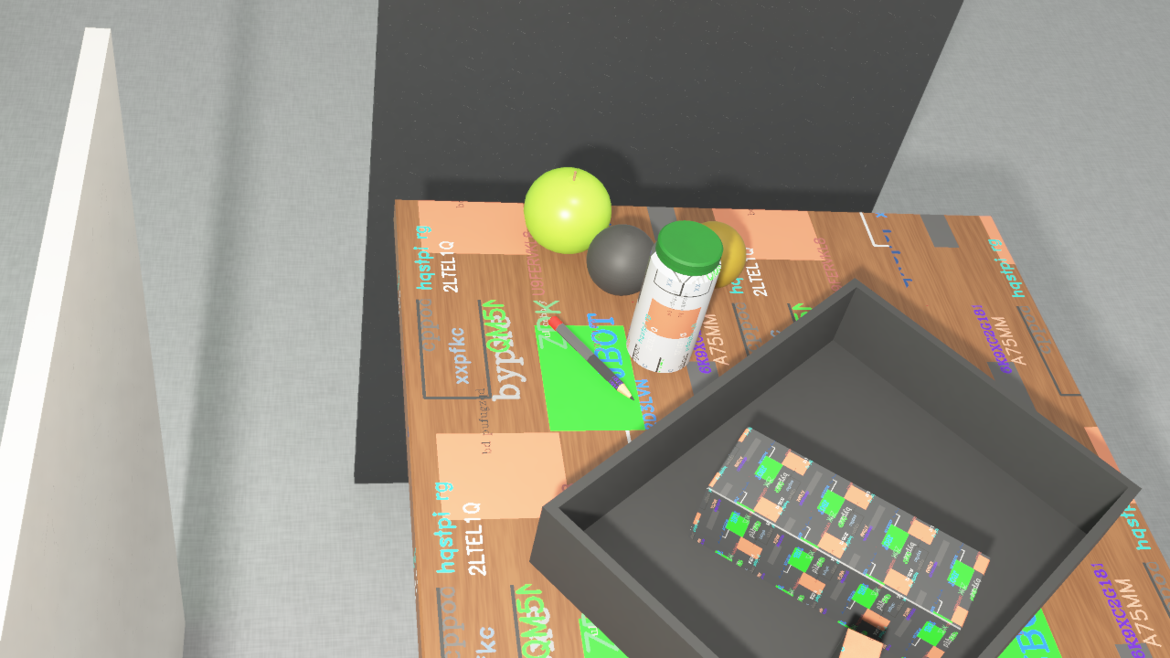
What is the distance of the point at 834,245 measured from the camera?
131.6cm

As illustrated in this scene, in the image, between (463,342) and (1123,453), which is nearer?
(463,342)

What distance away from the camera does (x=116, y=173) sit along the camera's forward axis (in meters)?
1.126

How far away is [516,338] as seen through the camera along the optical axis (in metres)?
1.158

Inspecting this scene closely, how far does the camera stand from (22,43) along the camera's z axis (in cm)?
259.2

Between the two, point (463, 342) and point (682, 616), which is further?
point (463, 342)

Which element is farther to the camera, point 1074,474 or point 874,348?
point 874,348

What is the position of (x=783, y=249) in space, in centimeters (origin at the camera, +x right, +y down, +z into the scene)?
(20.1, -8.0, 129.9)

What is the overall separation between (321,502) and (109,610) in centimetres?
87.0

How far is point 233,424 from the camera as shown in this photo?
2.042 m

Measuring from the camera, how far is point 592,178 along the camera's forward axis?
1.213 metres

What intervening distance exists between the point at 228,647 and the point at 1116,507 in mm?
1226

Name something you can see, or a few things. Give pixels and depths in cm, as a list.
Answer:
- ball (619, 259): 116.8 cm
- jar (675, 296): 108.0 cm

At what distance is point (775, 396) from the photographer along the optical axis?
1.157 metres

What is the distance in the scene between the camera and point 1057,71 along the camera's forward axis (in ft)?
10.343

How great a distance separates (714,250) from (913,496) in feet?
0.899

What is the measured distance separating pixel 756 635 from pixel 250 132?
72.20 inches

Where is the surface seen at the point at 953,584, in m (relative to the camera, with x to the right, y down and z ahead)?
(0.276, 0.191, 0.964)
